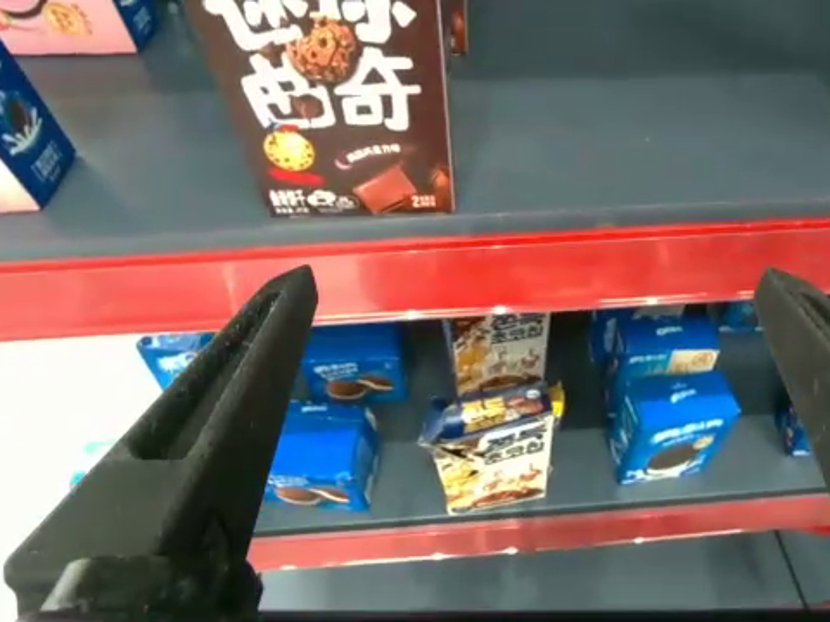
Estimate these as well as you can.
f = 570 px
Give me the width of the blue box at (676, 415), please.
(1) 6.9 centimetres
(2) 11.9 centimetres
(2)
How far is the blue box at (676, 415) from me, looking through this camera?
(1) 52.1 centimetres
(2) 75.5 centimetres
(1)
